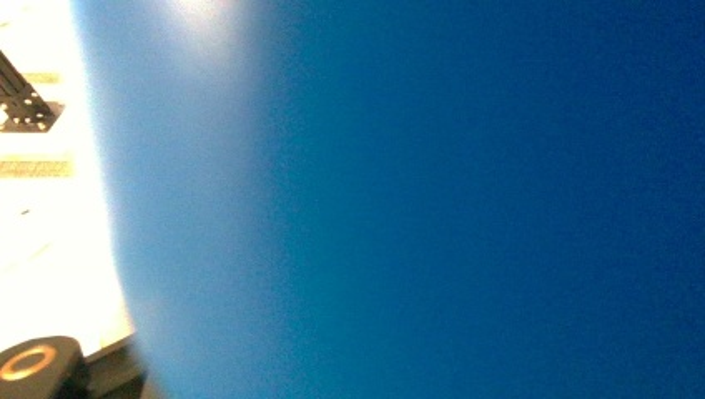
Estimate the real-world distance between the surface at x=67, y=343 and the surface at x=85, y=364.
5 mm
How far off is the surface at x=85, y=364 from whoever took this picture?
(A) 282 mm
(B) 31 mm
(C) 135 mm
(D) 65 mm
(D)
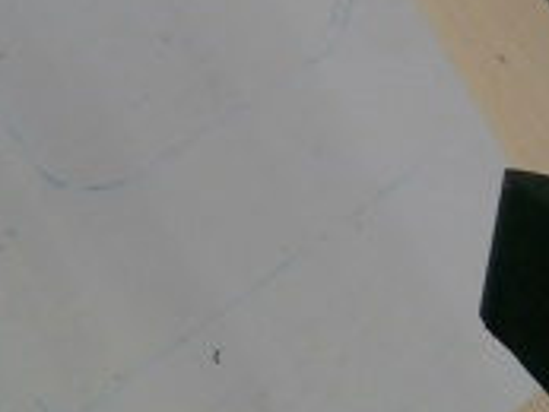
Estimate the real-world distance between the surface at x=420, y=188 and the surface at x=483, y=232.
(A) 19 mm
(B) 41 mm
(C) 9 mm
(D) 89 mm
(B)
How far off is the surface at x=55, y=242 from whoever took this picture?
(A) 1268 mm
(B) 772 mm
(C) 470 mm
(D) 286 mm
(D)
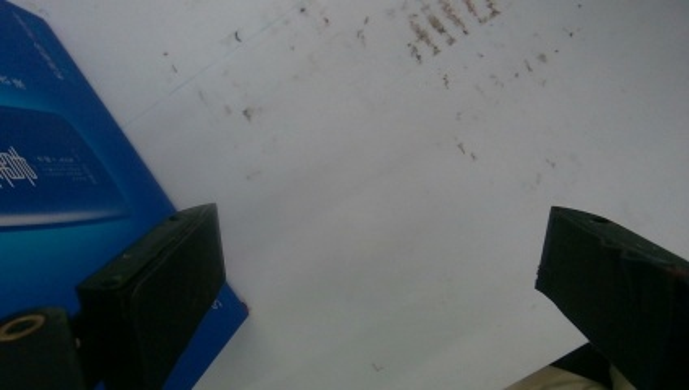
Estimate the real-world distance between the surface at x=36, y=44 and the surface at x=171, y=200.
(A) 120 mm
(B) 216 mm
(A)
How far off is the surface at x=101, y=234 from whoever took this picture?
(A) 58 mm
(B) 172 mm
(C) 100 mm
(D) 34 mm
(B)
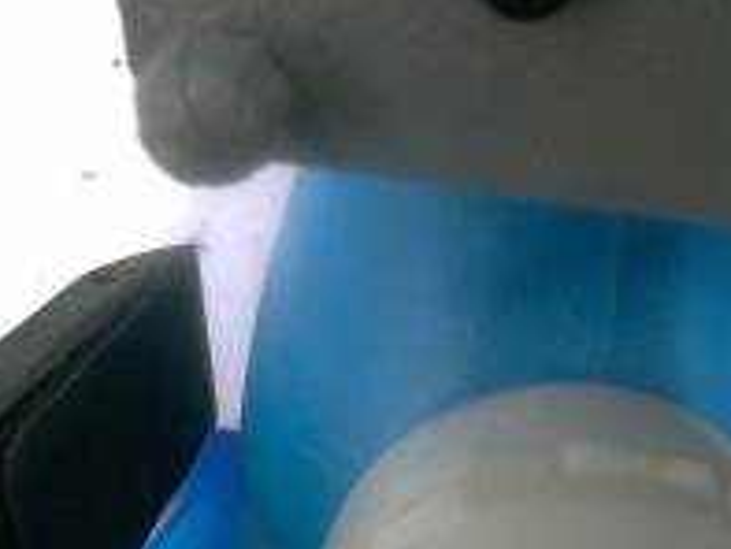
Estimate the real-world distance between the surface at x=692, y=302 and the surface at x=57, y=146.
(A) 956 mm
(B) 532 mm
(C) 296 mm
(C)
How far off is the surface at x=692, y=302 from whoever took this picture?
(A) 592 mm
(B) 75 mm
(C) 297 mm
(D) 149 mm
(B)
